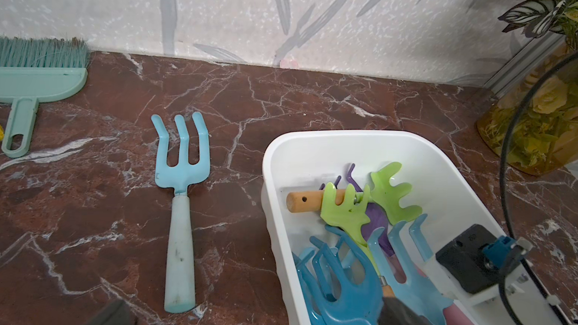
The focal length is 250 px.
remaining stroke from the gripper tips to the green rake seen at [348, 205] - 18.7 centimeters.
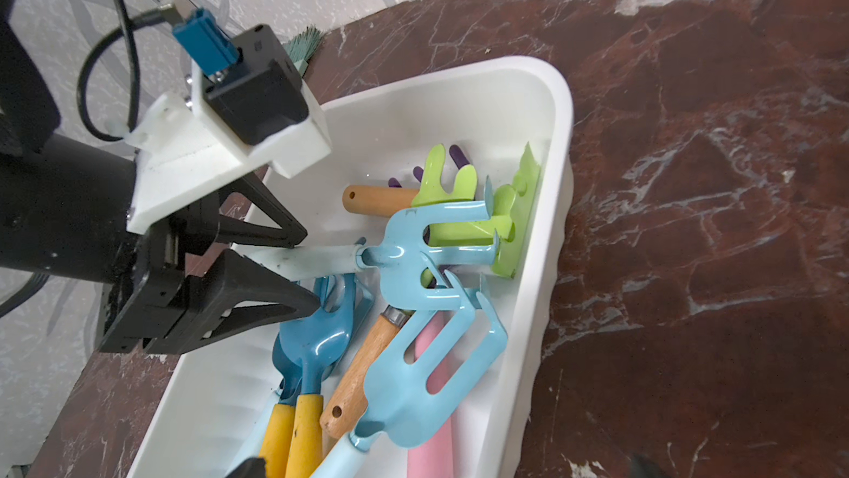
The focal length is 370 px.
remaining stroke from the gripper tips to the green wooden-handled rake seen at [464, 195] - 16.0 centimeters.
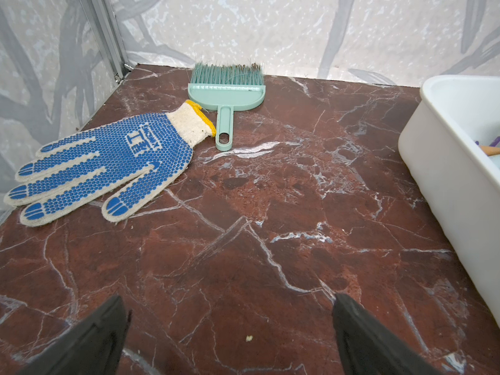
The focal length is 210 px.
remaining stroke from the gripper tips to the box seen at [454, 182] - 9.3 centimeters.
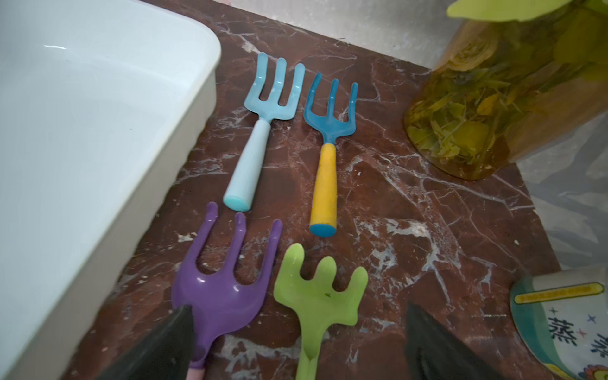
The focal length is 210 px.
remaining stroke from the gripper tips to the green rake seen at [319, 292] - 6.2 centimeters.
